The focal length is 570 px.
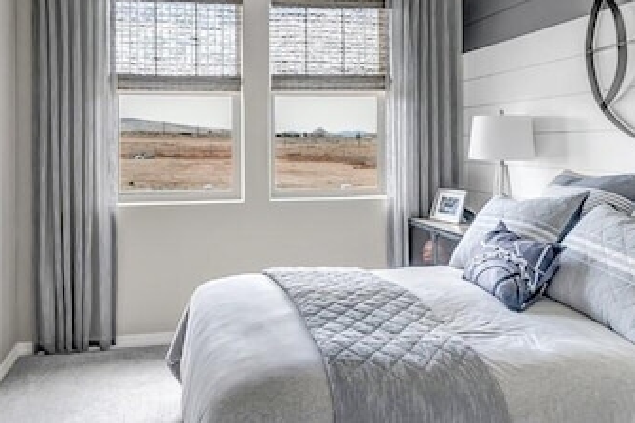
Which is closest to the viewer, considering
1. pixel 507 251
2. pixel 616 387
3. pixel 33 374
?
pixel 616 387

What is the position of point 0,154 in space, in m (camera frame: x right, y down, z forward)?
(-1.81, -0.32, 3.09)

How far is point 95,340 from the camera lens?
3626 millimetres

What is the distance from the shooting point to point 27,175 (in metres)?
3.43

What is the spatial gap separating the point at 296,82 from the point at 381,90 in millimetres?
626

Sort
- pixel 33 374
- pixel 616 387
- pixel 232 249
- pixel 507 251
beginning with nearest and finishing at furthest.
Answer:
pixel 616 387, pixel 507 251, pixel 33 374, pixel 232 249

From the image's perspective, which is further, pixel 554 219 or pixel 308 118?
pixel 308 118

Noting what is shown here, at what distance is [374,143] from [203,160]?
1.23 m

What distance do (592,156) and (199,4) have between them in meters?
2.49

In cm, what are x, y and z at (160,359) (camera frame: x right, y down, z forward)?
(-97, 89, 353)

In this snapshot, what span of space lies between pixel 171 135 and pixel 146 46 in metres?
0.61

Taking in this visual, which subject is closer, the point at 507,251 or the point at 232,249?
the point at 507,251

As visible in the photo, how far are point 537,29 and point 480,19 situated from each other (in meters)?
0.62

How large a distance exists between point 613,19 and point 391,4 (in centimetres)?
154

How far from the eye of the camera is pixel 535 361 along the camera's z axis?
180 centimetres

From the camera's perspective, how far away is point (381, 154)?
13.6 feet

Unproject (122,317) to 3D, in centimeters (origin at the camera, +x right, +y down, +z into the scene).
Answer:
(-128, 68, 370)

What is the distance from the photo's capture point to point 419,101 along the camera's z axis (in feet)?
13.0

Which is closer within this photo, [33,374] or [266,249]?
[33,374]

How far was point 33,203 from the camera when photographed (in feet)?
11.3

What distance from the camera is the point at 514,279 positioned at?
2336mm

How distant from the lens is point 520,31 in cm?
339

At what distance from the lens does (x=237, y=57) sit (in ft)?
12.2
